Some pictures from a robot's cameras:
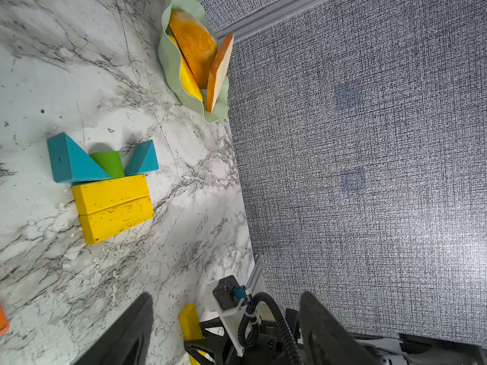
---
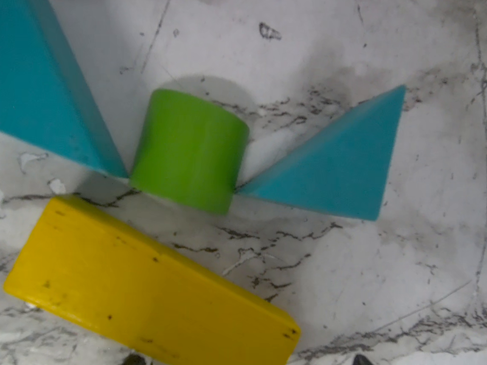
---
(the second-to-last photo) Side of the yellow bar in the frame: left.
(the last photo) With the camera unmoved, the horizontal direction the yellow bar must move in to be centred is right.
